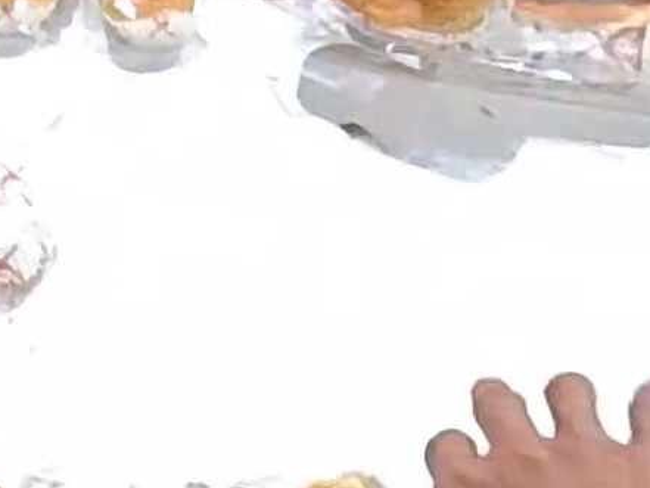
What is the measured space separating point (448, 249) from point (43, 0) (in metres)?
0.329

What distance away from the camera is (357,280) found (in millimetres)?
600

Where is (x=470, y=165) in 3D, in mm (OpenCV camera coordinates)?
(88, -48, 639)

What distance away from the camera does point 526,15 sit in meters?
0.635

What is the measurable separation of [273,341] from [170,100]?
178mm

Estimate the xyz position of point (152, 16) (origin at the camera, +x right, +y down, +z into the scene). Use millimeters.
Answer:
(-114, -151, 664)

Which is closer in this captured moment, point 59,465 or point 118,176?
point 59,465

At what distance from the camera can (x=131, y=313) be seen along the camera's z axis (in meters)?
0.575

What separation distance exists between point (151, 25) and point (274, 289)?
8.04 inches

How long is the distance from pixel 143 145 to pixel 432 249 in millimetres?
186

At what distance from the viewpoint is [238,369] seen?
0.572 m

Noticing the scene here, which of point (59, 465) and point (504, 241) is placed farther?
point (504, 241)

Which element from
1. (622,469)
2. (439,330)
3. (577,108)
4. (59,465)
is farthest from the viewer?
(577,108)

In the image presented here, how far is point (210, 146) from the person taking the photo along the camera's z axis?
631mm

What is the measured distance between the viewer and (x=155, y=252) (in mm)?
592

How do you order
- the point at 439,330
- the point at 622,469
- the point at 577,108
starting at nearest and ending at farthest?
the point at 622,469
the point at 439,330
the point at 577,108

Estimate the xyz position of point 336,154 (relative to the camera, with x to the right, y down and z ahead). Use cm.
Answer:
(0.7, -5.6, 63.9)

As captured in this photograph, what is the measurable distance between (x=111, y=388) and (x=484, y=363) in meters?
0.205

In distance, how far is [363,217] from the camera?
2.030ft

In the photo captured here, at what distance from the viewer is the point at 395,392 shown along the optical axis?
0.573m

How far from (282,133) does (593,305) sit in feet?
0.691

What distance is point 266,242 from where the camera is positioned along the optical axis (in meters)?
0.606

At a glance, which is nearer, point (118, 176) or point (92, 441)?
point (92, 441)
